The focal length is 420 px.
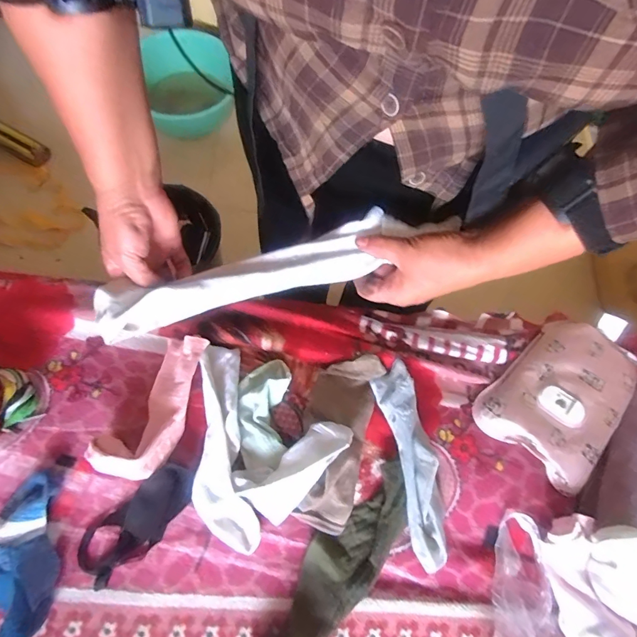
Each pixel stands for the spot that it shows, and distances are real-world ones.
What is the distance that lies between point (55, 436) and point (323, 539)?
343 mm

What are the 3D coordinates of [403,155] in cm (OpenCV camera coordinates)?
(5.7, -11.0, 28.3)

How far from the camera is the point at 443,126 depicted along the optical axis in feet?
0.859

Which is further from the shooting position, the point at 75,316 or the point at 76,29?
the point at 75,316

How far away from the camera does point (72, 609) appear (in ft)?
1.520

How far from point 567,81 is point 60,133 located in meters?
1.420

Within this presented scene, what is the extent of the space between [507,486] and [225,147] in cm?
112.3

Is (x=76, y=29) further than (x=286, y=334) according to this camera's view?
No

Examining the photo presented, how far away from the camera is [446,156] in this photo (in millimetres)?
289

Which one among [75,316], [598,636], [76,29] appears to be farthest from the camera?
[75,316]

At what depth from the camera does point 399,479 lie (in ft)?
1.696

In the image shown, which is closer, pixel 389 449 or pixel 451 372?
pixel 389 449

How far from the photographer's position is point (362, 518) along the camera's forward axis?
1.682 feet

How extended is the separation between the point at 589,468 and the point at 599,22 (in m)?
0.549

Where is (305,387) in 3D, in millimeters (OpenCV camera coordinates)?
(-18, 93, 571)

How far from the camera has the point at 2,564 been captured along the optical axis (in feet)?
1.443

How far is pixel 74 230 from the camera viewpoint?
3.855ft

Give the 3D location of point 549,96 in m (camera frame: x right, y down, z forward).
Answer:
(0.101, -0.097, 0.185)

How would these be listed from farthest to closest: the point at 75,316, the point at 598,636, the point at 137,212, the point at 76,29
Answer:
the point at 75,316
the point at 598,636
the point at 137,212
the point at 76,29

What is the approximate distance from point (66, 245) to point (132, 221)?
0.970m

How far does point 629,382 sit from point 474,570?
1.124 ft

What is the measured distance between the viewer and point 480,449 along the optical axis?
561 mm

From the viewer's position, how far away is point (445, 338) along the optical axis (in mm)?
624
